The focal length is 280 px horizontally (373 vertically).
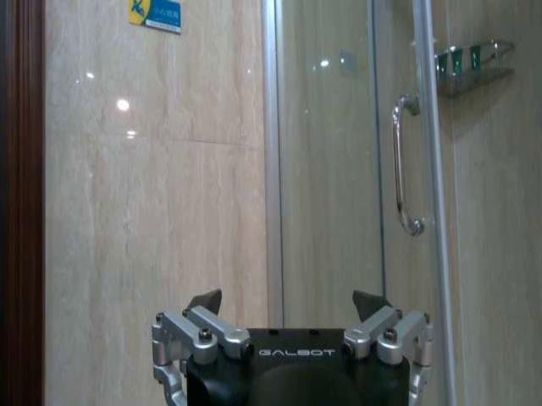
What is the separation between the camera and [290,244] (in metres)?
0.717

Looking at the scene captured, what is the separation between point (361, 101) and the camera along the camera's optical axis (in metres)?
0.487

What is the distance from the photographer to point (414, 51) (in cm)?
42.2

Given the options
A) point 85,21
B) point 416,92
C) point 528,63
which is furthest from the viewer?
point 528,63

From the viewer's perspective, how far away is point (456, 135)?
113.8 cm

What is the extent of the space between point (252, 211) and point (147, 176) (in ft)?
0.885

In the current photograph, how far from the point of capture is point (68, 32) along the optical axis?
0.605 m

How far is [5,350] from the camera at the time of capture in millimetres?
519

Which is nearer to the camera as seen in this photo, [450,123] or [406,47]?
[406,47]

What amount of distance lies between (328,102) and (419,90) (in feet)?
0.656

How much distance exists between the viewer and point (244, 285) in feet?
2.403

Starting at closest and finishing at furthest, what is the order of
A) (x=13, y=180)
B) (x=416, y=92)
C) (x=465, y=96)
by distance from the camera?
(x=416, y=92)
(x=13, y=180)
(x=465, y=96)

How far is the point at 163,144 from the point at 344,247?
46.3 cm

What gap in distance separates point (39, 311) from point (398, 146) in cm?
70.2

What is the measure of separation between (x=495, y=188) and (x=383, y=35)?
0.852 m

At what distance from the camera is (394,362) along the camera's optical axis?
12.3cm

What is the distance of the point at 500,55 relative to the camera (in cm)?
98.9

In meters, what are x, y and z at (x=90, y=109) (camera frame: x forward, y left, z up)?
(0.612, 0.417, 0.161)

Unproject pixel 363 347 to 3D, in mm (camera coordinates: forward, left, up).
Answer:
(125, -39, -48)

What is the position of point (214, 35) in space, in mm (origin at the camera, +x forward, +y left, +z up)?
(742, 167, 343)

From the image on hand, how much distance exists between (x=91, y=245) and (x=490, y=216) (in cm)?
126.2

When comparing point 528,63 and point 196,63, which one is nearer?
point 196,63
